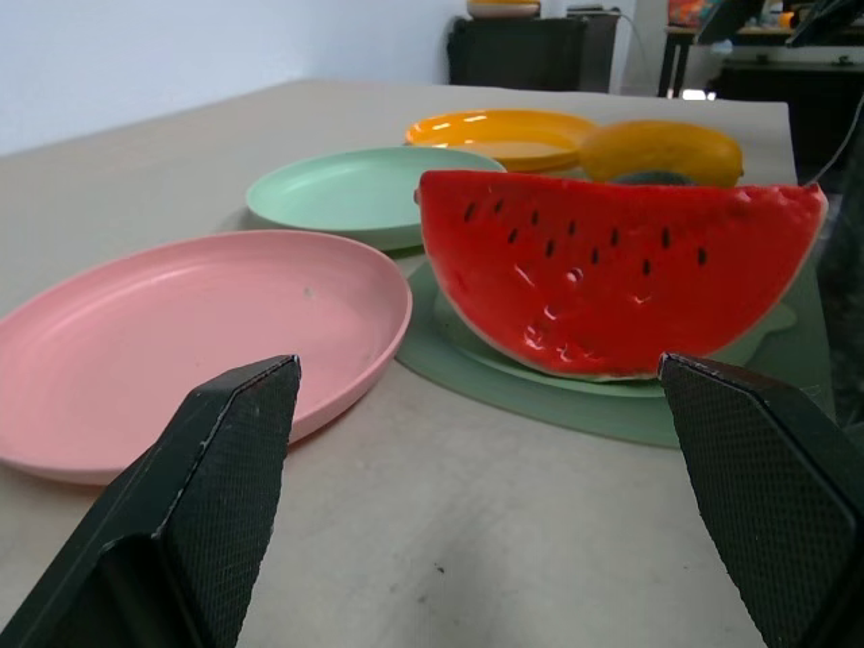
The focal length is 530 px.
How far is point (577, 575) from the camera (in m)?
0.152
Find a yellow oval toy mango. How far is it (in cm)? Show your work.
Position in the image: (694, 151)
Edges: (582, 149), (741, 155)
Apparent size = √((741 - 582)² + (155 - 149)²) = 159 px
True size ≈ 10.6 cm
Distance = focal length × true size / apparent size = 530 × 10.6 / 159 = 35.3 cm
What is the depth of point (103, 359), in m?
0.245
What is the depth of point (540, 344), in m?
0.216
